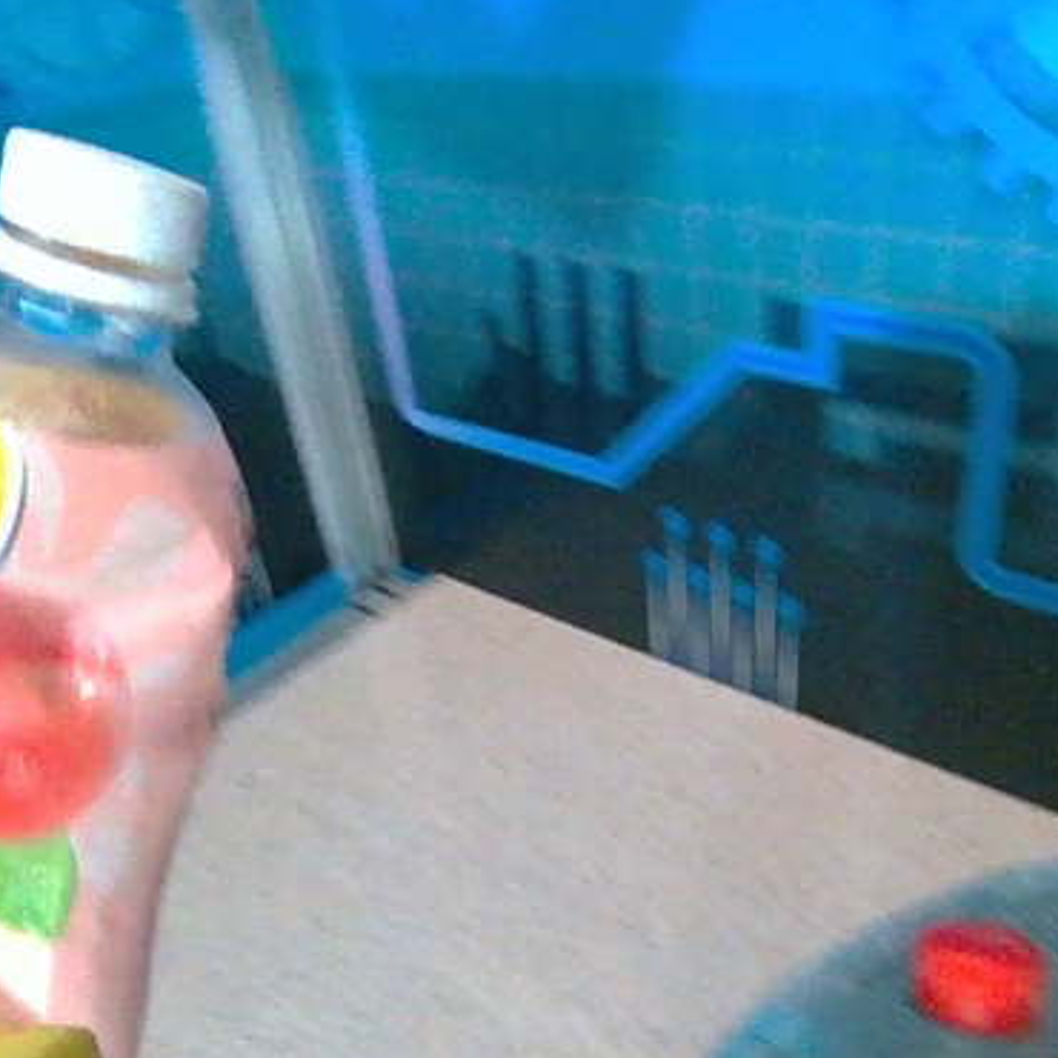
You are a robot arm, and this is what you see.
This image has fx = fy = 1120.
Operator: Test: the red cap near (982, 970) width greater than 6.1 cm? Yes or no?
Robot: No.
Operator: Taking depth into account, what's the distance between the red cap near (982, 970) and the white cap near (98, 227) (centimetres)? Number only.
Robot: 23.6
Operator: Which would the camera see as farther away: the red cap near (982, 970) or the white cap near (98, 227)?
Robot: red cap
